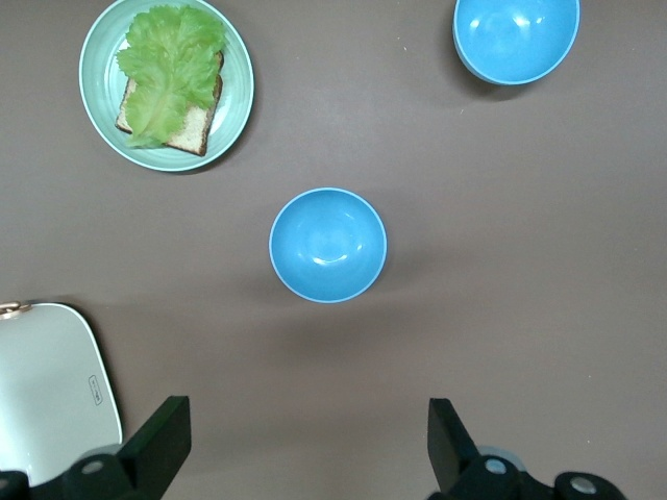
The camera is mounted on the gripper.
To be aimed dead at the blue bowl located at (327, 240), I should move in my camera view up.
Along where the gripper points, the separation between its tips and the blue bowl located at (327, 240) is thirty-four centimetres.
